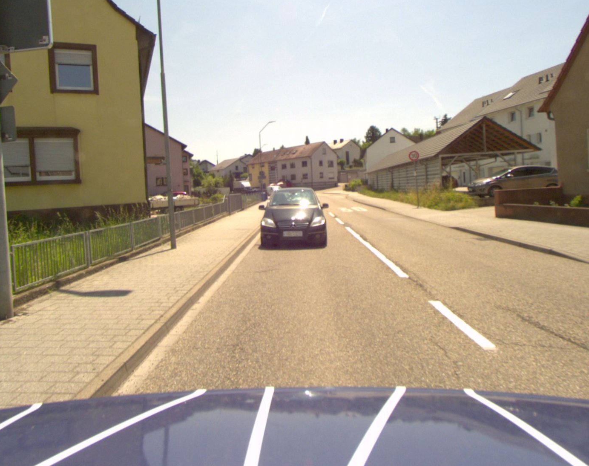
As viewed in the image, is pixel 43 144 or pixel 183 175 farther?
pixel 183 175

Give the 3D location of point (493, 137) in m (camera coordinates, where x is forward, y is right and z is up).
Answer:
(25.64, 12.88, 6.33)

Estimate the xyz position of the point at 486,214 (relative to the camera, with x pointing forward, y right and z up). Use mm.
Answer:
(17278, 8191, 860)

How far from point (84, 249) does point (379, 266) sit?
5.72 m

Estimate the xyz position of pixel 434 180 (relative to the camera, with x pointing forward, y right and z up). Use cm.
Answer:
(2567, 901, 350)

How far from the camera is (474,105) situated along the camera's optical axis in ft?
181

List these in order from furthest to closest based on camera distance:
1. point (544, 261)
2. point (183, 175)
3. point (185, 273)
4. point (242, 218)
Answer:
1. point (183, 175)
2. point (242, 218)
3. point (544, 261)
4. point (185, 273)

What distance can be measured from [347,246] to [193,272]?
15.9 ft

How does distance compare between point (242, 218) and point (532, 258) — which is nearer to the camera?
point (532, 258)

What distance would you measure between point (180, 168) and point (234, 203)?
96.2 feet

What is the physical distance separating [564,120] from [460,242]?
24.2ft

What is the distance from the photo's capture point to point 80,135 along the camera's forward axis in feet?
37.9

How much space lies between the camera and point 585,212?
1123 cm

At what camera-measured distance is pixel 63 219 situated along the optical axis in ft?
37.5

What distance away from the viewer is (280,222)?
35.7 feet

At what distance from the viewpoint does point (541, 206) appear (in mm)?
14701

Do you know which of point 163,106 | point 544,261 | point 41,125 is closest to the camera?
point 544,261

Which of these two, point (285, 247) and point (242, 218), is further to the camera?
point (242, 218)

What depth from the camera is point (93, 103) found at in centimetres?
1160

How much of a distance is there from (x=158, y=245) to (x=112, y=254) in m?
2.45

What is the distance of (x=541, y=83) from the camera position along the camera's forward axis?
1579 inches

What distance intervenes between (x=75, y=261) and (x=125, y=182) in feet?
20.8

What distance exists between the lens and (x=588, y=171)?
1355cm
